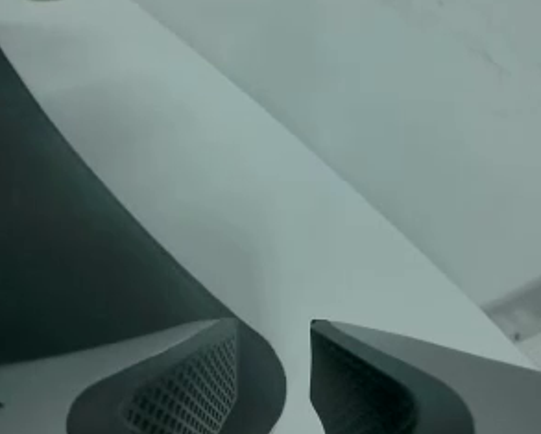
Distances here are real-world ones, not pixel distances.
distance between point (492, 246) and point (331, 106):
33.1cm
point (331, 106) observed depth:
37.4cm
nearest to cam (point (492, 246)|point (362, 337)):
Point (362, 337)
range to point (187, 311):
14.0cm
